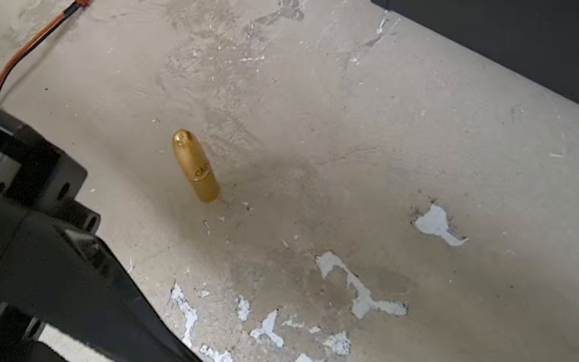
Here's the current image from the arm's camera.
**Question:** What's the z-distance of the table @ (485,357) from the camera in millimeters? Leave out the unit.
**Answer:** 308

**Question:** Of the two, the spot at (256,186) and the spot at (91,271), which one is farther back?
**Answer:** spot at (256,186)

**Question:** How much distance separates the camera from the spot at (376,88) in millimeters? Leave out the unit.
**Answer:** 404

**Question:** Which is more close to camera, the spot at (231,273) or the spot at (306,89)?
**Answer:** spot at (231,273)

**Question:** Please tell me the depth of the spot at (411,259) as seen from the camera. (Unit: millimeters) Leave out the unit.
**Answer:** 338

